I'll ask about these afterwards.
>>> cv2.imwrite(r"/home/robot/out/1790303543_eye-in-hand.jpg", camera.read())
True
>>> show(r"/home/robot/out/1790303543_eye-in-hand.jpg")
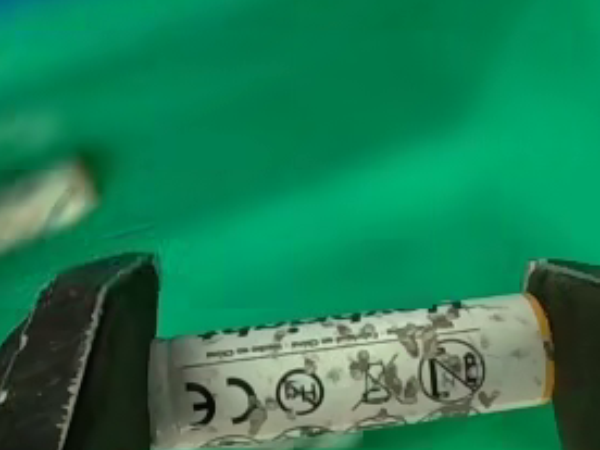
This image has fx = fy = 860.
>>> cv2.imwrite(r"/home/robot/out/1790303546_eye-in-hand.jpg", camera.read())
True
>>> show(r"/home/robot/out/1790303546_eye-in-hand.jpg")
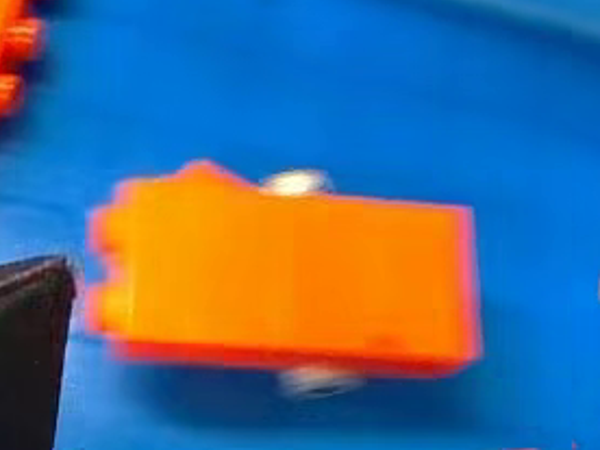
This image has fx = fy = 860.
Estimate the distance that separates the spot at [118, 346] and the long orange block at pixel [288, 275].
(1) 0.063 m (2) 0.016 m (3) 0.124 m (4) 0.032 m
4
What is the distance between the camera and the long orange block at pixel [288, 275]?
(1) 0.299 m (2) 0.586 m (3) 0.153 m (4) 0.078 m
3
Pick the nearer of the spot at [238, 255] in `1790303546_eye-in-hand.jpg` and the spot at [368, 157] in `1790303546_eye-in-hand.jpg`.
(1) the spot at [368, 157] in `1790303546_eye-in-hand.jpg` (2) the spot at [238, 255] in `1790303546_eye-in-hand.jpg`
2
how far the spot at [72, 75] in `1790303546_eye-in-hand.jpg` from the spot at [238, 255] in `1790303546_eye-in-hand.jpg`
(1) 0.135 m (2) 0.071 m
2
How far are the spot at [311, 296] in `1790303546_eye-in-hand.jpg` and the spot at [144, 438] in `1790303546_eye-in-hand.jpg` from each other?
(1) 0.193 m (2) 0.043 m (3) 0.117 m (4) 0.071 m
2
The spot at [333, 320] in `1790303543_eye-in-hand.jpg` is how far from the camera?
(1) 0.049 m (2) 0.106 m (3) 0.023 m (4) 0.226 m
2
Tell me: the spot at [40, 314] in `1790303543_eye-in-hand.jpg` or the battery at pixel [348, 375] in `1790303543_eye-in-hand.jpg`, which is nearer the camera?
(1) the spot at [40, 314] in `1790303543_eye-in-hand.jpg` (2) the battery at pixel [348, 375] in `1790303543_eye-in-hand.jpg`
1
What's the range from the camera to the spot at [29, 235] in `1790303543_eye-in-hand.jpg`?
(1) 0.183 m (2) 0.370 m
1
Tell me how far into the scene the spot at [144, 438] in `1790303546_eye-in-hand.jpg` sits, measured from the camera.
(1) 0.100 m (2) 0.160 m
2
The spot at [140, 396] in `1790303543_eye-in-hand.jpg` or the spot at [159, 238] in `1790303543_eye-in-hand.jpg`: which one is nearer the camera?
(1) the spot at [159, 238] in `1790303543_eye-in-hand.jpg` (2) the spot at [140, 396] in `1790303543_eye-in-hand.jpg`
2
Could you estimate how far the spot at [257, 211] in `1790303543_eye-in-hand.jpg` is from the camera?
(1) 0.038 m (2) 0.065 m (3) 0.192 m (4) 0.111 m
3
